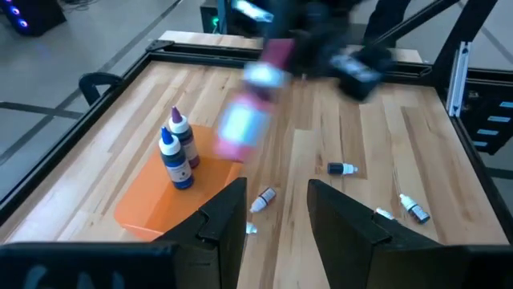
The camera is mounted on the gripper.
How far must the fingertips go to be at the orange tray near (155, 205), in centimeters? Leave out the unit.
34.8
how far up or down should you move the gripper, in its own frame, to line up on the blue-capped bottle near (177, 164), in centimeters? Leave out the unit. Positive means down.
10.0
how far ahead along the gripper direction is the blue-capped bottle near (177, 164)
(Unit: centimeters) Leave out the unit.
25.3
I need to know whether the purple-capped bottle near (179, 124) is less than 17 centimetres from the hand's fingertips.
no
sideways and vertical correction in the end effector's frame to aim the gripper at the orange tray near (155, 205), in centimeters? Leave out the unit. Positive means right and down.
[-17.1, 16.9]
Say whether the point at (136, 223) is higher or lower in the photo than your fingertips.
lower
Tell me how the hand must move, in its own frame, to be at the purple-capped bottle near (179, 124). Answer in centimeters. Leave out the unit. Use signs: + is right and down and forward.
[-13.1, 4.7, 28.2]
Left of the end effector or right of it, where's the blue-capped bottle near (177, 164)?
left
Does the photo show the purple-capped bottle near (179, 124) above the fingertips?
yes
